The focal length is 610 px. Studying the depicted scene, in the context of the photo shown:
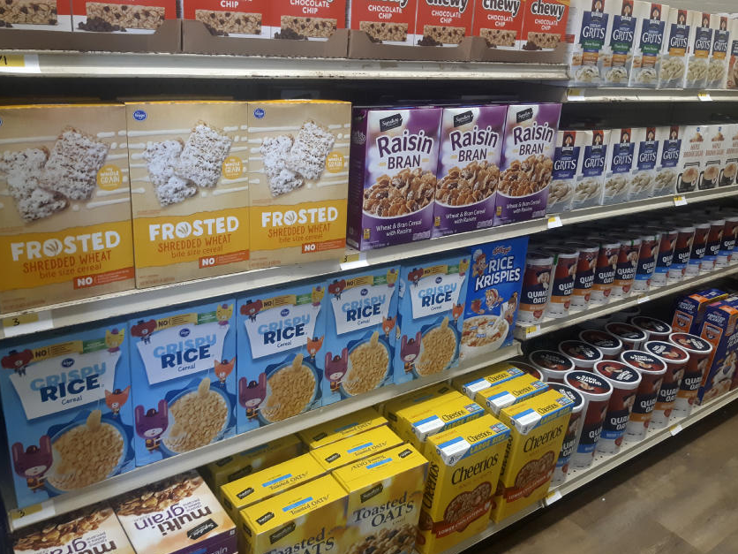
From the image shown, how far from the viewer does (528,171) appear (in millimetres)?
1991

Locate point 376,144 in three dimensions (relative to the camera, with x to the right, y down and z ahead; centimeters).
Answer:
(2, -35, 159)

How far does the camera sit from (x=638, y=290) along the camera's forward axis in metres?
2.75

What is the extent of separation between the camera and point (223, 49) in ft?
4.24

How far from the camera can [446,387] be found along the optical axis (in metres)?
2.25

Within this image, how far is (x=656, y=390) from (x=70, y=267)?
7.79 feet

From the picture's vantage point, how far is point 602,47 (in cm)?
207

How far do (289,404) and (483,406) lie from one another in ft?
2.53

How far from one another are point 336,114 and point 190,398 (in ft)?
2.59

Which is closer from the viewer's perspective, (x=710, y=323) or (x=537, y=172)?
(x=537, y=172)

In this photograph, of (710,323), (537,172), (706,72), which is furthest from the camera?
(710,323)

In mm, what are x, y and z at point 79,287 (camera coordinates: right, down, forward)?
(-600, 22, 1256)

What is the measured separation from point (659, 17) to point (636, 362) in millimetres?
1389

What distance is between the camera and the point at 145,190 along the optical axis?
127 cm

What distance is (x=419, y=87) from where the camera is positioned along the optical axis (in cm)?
218

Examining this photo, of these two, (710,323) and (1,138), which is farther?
(710,323)

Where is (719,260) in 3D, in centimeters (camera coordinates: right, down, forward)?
(179, -9, 315)

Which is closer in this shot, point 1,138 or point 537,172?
point 1,138

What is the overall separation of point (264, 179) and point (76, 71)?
449 millimetres

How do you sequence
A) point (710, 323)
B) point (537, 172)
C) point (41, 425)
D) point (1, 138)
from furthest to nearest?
1. point (710, 323)
2. point (537, 172)
3. point (41, 425)
4. point (1, 138)

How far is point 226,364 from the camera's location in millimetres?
1551

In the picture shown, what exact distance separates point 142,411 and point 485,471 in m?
1.13

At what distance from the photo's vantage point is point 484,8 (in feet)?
5.59
